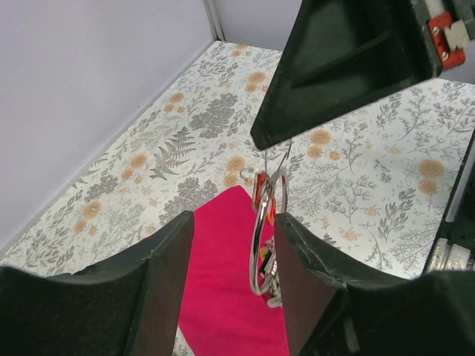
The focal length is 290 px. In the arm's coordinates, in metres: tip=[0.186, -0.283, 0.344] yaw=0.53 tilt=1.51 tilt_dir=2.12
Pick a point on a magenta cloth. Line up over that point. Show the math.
Magenta cloth: pixel (225, 320)
Spot straight below the gripper: (281, 329)
Gap right in the image ≈ -0.080 m
Gap up in the image ≈ 0.011 m
Image right, in the arm's axes = (cos(yaw), sin(yaw)) = (cos(0.53), sin(0.53)) = (0.863, 0.506)
Image up, in the arm's axes = (-sin(yaw), cos(yaw)) = (-0.506, 0.863)
Move = gap right × image right + gap up × image up = -0.080 × (0.863, 0.506) + 0.011 × (-0.506, 0.863) = (-0.075, -0.031) m
Goal = tip + move = (0.186, -0.283) + (-0.075, -0.031) = (0.111, -0.314) m
Distance to move = √((-0.075)² + (-0.031)²) = 0.081 m
Lined up to begin with (within 0.02 m)? 0.081 ≥ 0.02, so no
